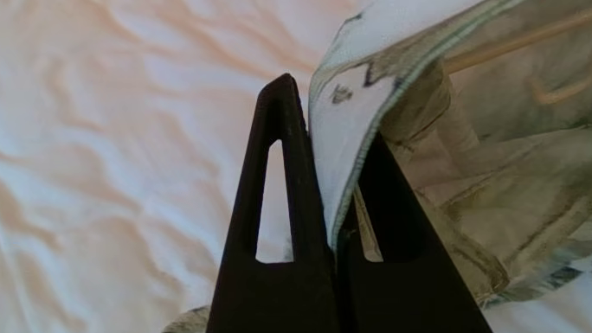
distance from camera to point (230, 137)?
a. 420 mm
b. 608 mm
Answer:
a
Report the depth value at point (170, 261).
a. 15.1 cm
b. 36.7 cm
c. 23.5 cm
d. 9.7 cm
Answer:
b
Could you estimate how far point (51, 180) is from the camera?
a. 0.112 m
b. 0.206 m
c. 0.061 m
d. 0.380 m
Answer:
d
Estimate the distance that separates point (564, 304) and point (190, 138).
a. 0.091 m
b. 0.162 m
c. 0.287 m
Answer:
c
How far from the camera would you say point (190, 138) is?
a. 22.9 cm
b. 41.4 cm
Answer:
b
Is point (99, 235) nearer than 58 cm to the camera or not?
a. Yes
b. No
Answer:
a
